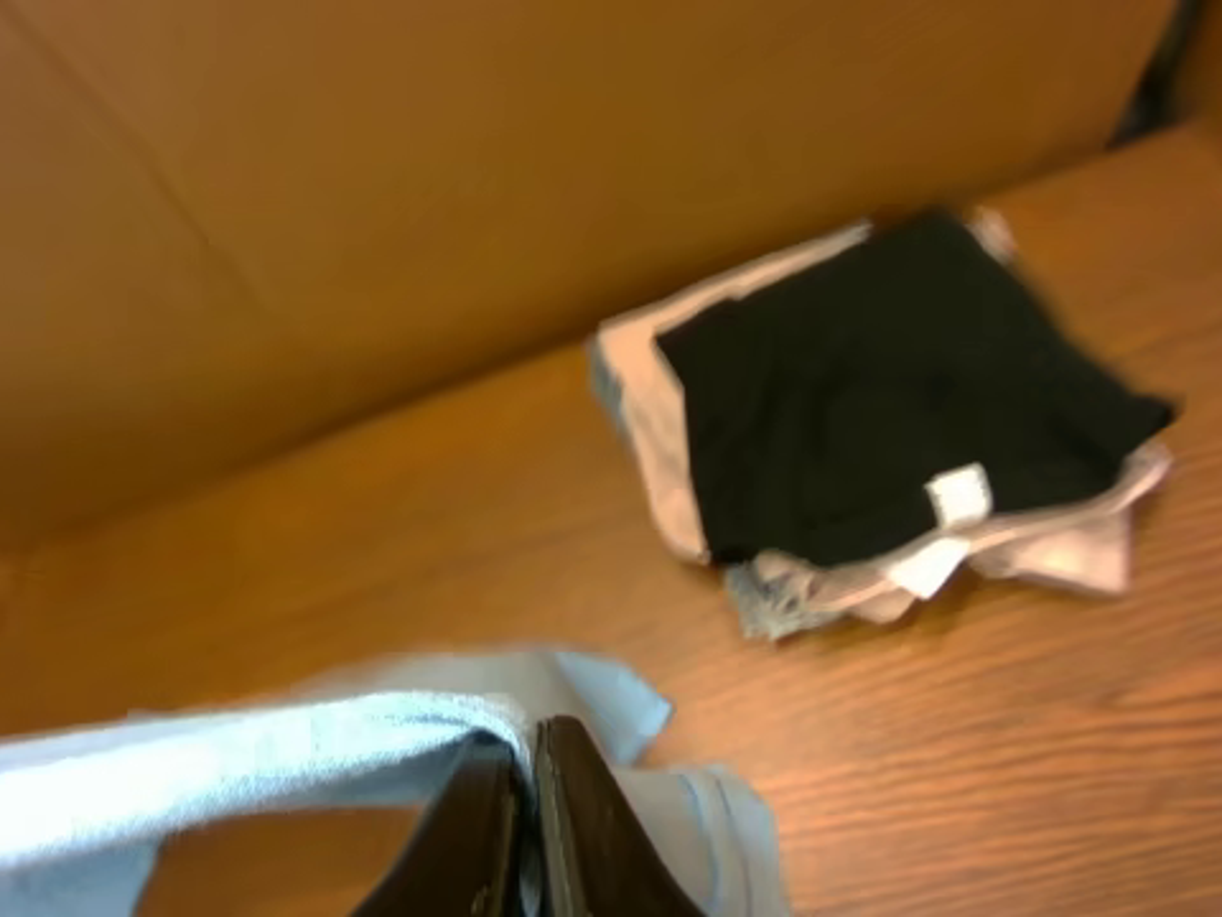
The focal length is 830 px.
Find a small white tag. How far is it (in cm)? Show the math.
Pixel: (922, 571)
Opposite edges: (902, 586), (969, 549)
Apparent size = sqrt((969 - 902)^2 + (586 - 549)^2) = 77 px
Physical size ≈ 4.2 cm
Distance from the camera = focal length * physical size / apparent size = 830 * 4.2 / 77 = 45.3 cm
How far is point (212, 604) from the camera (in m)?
0.709
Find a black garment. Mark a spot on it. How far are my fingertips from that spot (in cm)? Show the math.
Where the fingertips would meet: pixel (525, 758), depth ≈ 9.5 cm
Black garment: pixel (887, 370), depth ≈ 48.2 cm
Ahead = object depth - fingertip depth = 48.2 - 9.5 = 38.7 cm
Right of the fingertips ≈ 21.1 cm
Down from the fingertips ≈ -8.4 cm
Distance = sqrt(ahead^2 + right^2 + down^2) = sqrt(38.7^2 + 21.1^2 + (-8.4)^2) = 44.9 cm
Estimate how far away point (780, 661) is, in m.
0.538
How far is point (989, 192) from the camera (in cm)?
66.5
